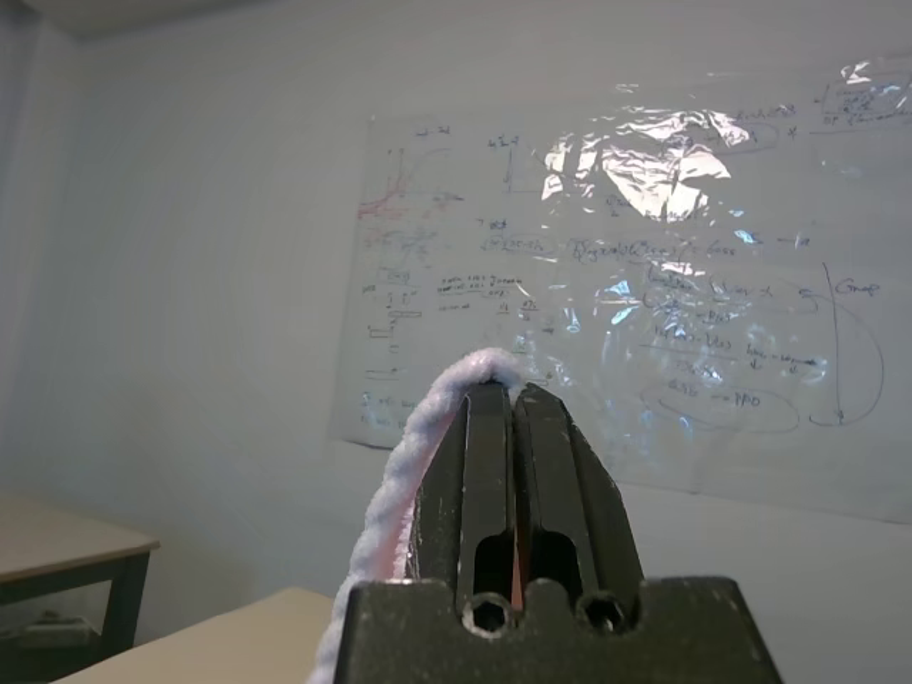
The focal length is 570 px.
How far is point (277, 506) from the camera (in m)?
1.445
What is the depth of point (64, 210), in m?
1.932
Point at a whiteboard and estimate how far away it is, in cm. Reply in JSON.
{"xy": [686, 255], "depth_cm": 109.7}
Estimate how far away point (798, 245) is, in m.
1.011
